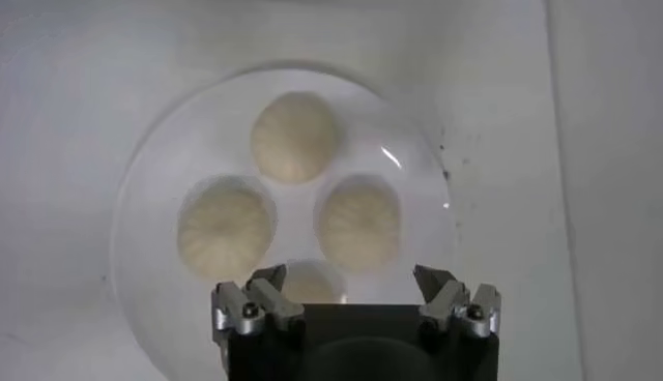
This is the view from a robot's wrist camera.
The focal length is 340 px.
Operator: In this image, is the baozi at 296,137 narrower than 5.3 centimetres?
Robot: No
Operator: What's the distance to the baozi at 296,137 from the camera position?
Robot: It's about 32.1 centimetres away.
